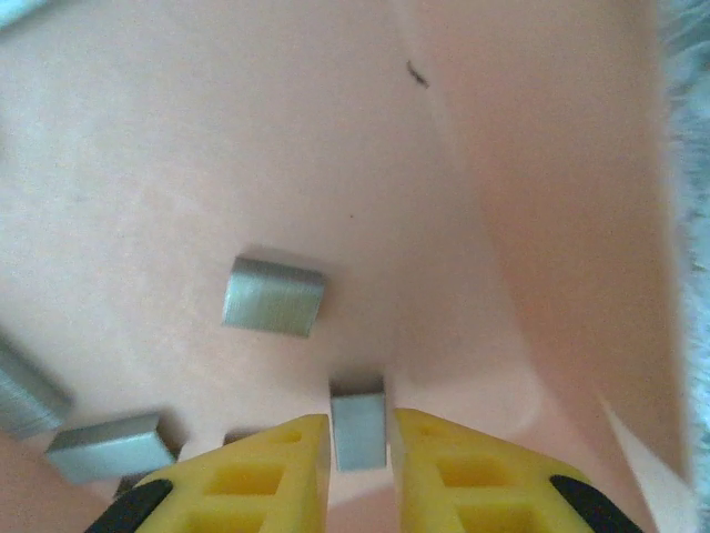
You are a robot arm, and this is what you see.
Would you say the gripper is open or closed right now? The gripper is slightly open, with a narrow gap between its fingers.
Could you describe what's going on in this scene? Two yellow gripper fingers reach in from the bottom of the view over a pale, pinkish-tan surface. Several small grey metallic-looking pieces lie scattered on it, one of them lined up with the gap between the fingers. A bluish-grey textured area shows along the right edge.
How far is the small grey staple block at (357,425) located from the spot at pixel (487,455)? Roughly 0.042 meters in a straight line.
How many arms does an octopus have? Eight arms
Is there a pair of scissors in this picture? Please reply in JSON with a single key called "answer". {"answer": "no"}
Need the closer of the spot at pixel (215,469) and the spot at pixel (125,483) to the camera. The spot at pixel (215,469) is the nearer one.
Which one's nearer, the small grey staple block at (357,425) or the spot at pixel (487,455)? That would be the spot at pixel (487,455).
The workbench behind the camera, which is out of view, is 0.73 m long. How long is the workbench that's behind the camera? 0.73 m
